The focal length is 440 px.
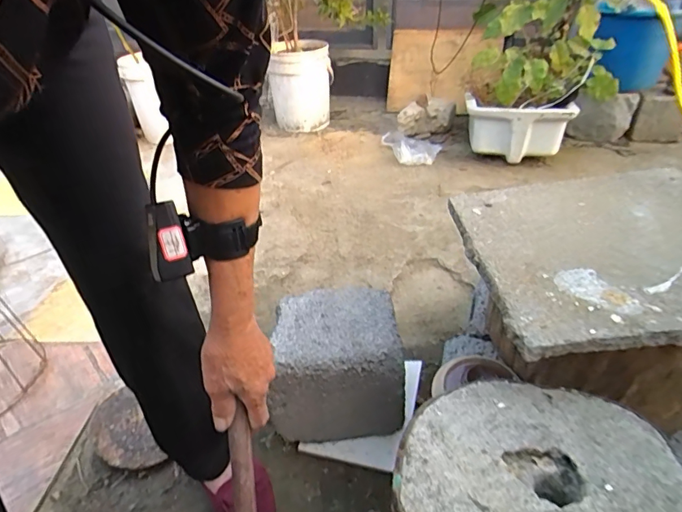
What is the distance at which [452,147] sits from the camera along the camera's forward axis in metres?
1.761

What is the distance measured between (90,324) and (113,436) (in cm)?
38.9

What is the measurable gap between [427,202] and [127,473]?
109.2cm

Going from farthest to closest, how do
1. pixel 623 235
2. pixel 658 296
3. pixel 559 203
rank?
pixel 559 203, pixel 623 235, pixel 658 296

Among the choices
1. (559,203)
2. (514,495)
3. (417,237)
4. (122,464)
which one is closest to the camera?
(514,495)

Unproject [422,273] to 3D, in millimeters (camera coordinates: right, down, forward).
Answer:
(217, 46, 1167)

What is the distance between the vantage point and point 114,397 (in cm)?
83.0

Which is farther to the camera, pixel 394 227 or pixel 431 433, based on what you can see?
pixel 394 227

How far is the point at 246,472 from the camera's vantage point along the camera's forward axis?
0.462 meters

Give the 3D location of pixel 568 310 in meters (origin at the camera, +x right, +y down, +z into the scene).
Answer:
(0.244, 0.058, 0.470)

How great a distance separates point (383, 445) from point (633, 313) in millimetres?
462

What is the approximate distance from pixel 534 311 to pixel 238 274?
310 mm

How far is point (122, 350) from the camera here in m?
0.549

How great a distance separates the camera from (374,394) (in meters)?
0.711

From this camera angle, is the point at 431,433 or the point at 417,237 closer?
the point at 431,433

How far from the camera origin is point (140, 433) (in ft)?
2.583

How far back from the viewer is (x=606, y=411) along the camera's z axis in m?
0.468

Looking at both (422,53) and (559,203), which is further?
(422,53)

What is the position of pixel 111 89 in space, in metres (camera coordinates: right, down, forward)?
(-0.246, -0.179, 0.470)

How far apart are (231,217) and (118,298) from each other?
208 mm

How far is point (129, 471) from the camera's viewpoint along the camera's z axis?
0.750 m

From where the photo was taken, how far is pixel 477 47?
1787mm

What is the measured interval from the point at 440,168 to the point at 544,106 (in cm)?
39.5
